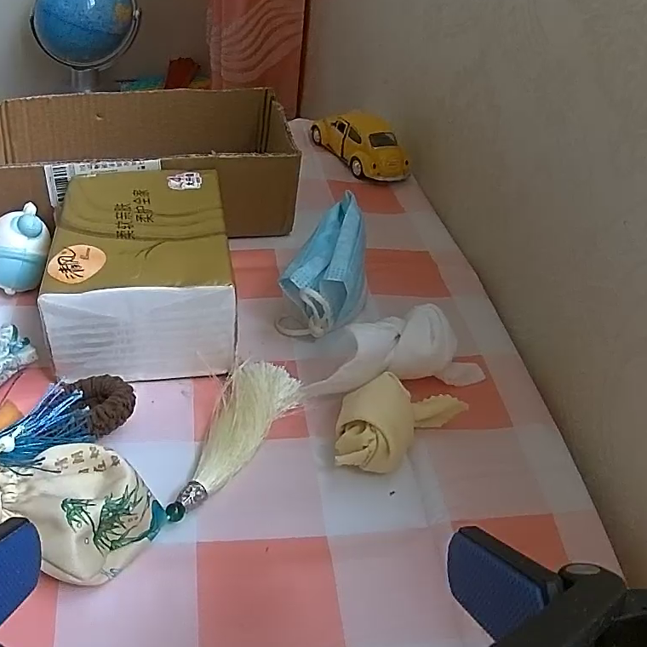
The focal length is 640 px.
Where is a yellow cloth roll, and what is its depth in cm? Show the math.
Position in the image: (374, 432)
Edges: (361, 387), (409, 444)
Span in pixels = sqrt((409 - 361)**2 + (444 - 387)**2) = 75 px
Real span ~ 3.5 cm
Distance from the camera = focal length * real span / span in pixels = 640 * 3.5 / 75 = 29.9 cm
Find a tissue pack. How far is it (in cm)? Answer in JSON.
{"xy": [136, 271], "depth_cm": 30.0}
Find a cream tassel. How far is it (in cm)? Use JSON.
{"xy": [247, 418], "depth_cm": 30.5}
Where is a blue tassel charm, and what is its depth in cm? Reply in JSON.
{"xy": [31, 423], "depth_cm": 28.3}
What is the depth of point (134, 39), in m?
1.222
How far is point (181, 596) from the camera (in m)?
0.242
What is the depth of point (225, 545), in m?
0.261
